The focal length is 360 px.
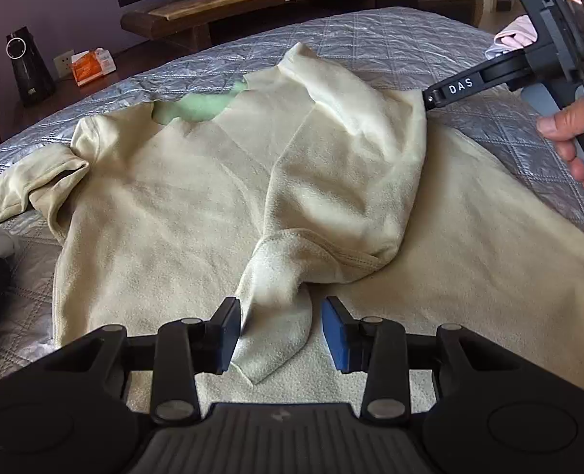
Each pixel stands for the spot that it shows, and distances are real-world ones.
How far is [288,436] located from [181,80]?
474mm

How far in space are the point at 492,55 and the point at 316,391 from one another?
0.517 metres

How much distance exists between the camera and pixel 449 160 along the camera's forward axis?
10.45 inches

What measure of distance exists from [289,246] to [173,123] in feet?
0.743

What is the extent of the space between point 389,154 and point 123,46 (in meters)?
1.278

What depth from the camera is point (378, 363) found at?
79 mm

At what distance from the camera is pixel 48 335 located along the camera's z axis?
0.181 metres

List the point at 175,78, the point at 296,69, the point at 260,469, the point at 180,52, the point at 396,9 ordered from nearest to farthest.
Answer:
1. the point at 260,469
2. the point at 296,69
3. the point at 175,78
4. the point at 396,9
5. the point at 180,52

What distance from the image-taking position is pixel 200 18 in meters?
0.844

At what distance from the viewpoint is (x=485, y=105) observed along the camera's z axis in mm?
336

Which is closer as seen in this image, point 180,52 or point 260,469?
point 260,469

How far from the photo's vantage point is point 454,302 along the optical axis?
7.21 inches

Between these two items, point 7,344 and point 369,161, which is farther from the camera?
point 369,161

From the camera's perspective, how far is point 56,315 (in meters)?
0.185

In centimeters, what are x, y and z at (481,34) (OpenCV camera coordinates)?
(36.9, -38.0, 53.4)

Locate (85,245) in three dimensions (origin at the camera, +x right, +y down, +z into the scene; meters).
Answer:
(-0.146, 0.008, 0.224)

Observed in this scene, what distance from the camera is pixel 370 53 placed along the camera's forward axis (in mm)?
451

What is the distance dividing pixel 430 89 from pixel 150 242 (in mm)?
252

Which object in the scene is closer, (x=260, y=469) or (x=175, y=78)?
(x=260, y=469)

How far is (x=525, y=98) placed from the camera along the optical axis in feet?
0.753

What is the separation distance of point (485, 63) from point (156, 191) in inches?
10.82

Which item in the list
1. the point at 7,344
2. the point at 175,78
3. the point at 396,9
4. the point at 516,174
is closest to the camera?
the point at 7,344

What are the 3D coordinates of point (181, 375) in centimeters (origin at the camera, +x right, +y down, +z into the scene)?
(-2.4, 3.1, 7.2)
